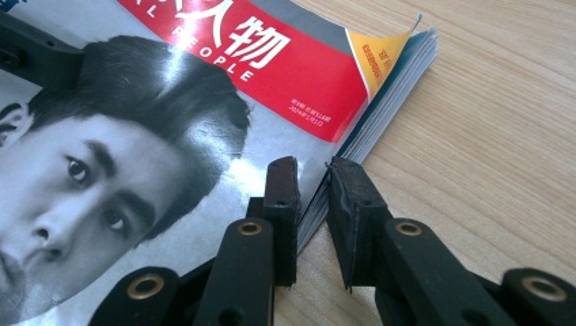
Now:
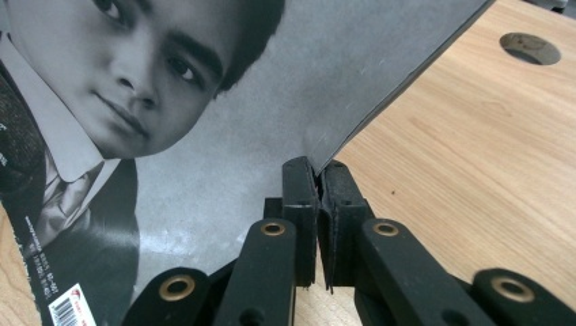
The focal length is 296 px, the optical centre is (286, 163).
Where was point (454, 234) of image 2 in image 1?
[443, 105]
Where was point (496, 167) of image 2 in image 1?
[495, 26]
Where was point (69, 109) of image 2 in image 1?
out of view
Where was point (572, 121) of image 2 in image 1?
out of view
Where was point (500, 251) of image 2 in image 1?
[499, 116]
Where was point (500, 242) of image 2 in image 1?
[499, 106]
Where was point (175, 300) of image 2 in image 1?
on the gripper
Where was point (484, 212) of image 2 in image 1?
[479, 77]
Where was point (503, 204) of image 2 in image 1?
[503, 65]
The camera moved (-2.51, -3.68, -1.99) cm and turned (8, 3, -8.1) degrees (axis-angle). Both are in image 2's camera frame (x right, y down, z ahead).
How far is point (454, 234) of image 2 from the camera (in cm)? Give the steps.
Match in image 1: (443, 105)
Lens distortion: small
Corrected for the turn = (443, 105) rotated by (-8, -3, 8.1) degrees = (425, 168)
Disparity in y = 168 - 234 = -66 px
Pixels from centre = 168 - 163 = 5 px
Depth = (focal length × move down - pixels from centre × move ahead) / disparity = (296 × (-3.68) - 5 × (-1.99)) / (-66) = (-1089.28 - (-9.95)) / (-66) = -1079.33 / (-66) = 16.4 cm
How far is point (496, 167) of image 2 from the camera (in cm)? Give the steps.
Match in image 1: (495, 26)
Lens distortion: small
Corrected for the turn = (495, 26) rotated by (-8, -3, 8.1) degrees = (477, 104)
Disparity in y = 104 - 167 = -63 px
Pixels from centre = 104 - 163 = -59 px
Depth = (focal length × move down - pixels from centre × move ahead) / disparity = (296 × (-3.68) - (-59) × (-1.99)) / (-63) = (-1089.28 - 117.41) / (-63) = -1206.69 / (-63) = 19.2 cm
